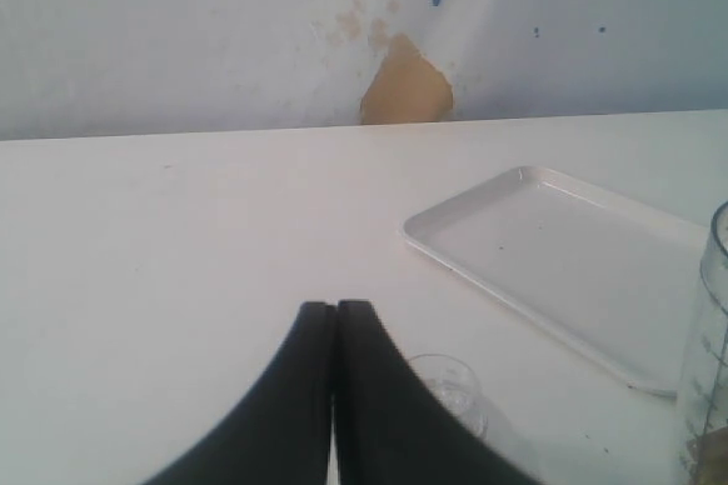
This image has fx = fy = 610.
Tell me the sideways offset of the white tray @ x=584, y=260 relative to the end effector. [centimeters] Answer in JSON. Use signs: + is left.
=> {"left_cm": -19.0}
Along the gripper's pointing direction, how far is the fingertip plane from the white tray @ x=584, y=260 (centimeters)? Answer in JSON.
=> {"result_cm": 30.5}
